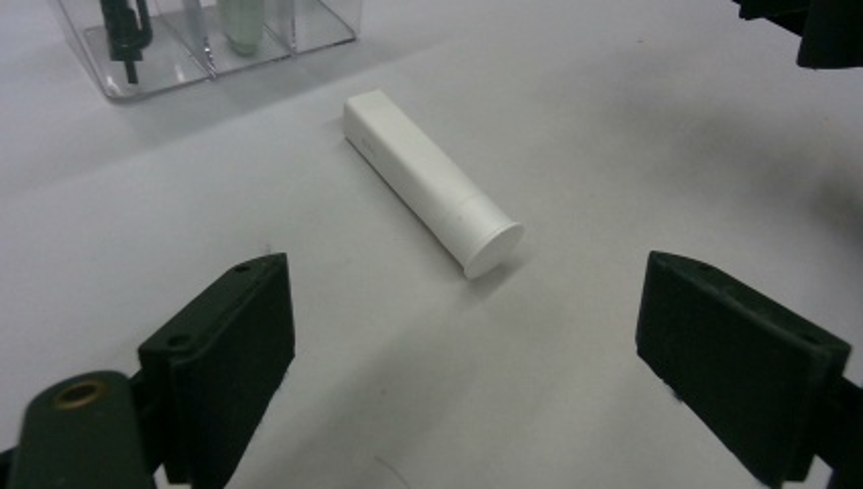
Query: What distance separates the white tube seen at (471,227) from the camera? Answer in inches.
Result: The range from the camera to the white tube seen at (471,227) is 6.0 inches.
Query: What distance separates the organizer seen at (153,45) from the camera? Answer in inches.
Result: The range from the camera to the organizer seen at (153,45) is 6.9 inches.
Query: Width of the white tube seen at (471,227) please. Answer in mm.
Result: To grasp the white tube seen at (471,227), the gripper must open about 23 millimetres.
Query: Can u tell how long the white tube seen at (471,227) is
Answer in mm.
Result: At full length, the white tube seen at (471,227) measures close to 90 millimetres.
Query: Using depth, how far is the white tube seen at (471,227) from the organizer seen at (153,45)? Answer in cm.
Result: The white tube seen at (471,227) and the organizer seen at (153,45) are 14.6 centimetres apart.
